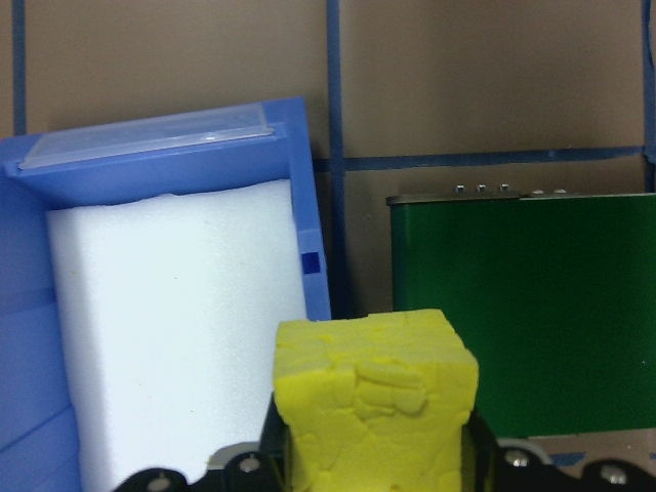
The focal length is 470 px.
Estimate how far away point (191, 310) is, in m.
0.323
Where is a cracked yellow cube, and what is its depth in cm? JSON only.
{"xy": [374, 392], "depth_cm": 13.2}
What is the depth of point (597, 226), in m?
0.292
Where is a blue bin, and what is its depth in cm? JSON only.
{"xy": [251, 144], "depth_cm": 29.4}
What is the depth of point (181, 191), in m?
0.330
